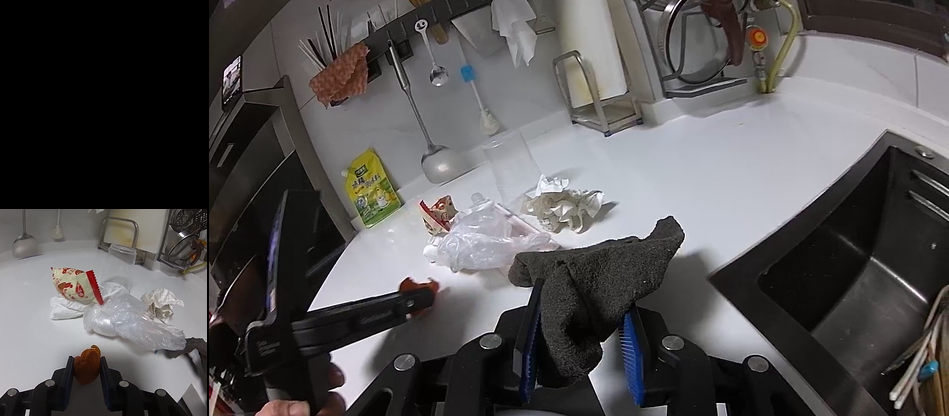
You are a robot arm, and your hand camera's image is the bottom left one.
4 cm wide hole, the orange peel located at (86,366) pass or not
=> yes
